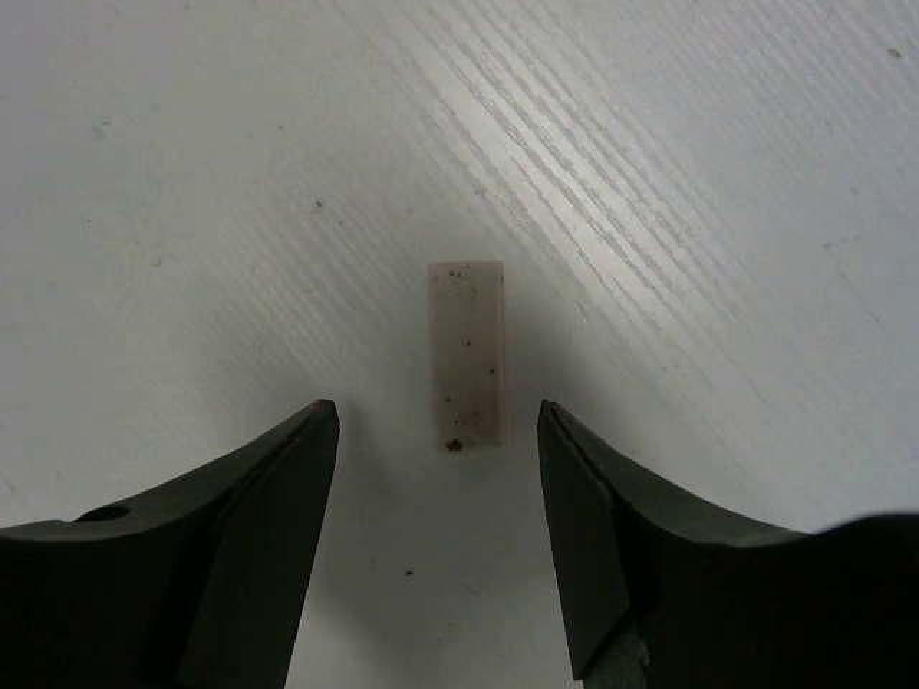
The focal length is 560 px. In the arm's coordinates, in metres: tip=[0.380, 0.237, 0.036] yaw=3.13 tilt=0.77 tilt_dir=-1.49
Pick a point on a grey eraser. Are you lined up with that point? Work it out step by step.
Grey eraser: at (470, 355)
Where the gripper would land if lowered vertically: (442, 404)
Offset right in the picture ≈ 0.008 m
Offset up in the picture ≈ 0.015 m
Picture right, in the arm's axes = (cos(yaw), sin(yaw)) = (cos(3.13), sin(3.13)) = (-1.000, 0.012)
Picture up, in the arm's axes = (-sin(yaw), cos(yaw)) = (-0.012, -1.000)
Move = offset right × picture right + offset up × picture up = 0.008 × (-1.000, 0.012) + 0.015 × (-0.012, -1.000) = (-0.008, -0.015) m
Goal = tip + move = (0.380, 0.237) + (-0.008, -0.015) = (0.372, 0.222) m
Distance to move = √((-0.008)² + (-0.015)²) = 0.017 m
Lined up (within 0.02 m)? 0.017 < 0.02, so yes
